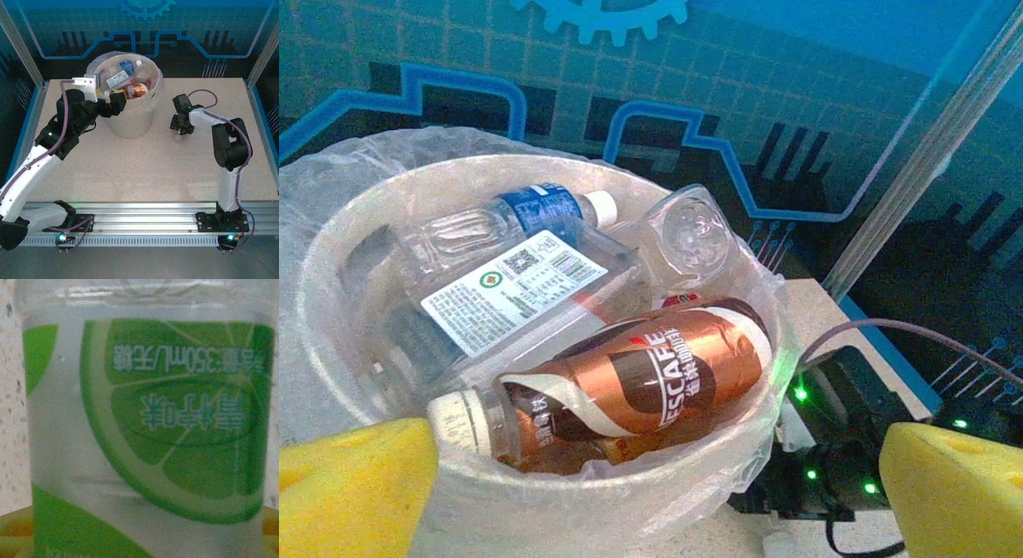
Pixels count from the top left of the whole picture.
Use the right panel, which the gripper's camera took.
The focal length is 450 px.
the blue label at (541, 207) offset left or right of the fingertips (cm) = left: 7.9
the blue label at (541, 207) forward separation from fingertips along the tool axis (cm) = 22.4
